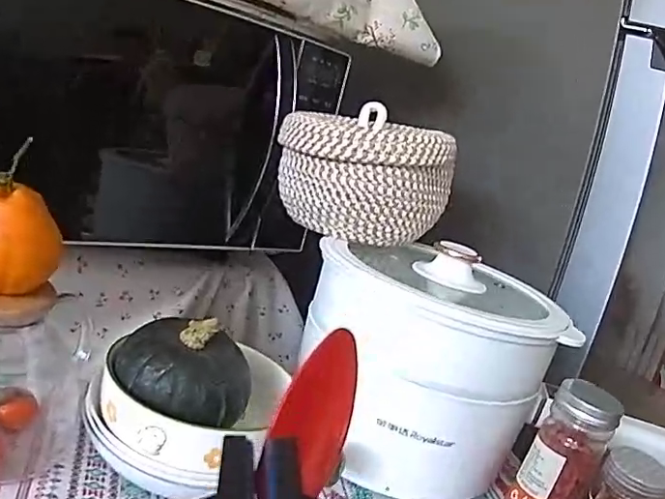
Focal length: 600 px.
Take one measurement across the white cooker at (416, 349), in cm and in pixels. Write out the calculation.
Actual size: about 21.4 cm
Endpoints: (343, 466), (477, 253)
Apparent size = sqrt((477 - 343)^2 + (466 - 253)^2) = 252 px
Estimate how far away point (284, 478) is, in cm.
10.3
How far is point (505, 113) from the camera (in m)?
0.680
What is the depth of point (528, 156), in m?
0.663
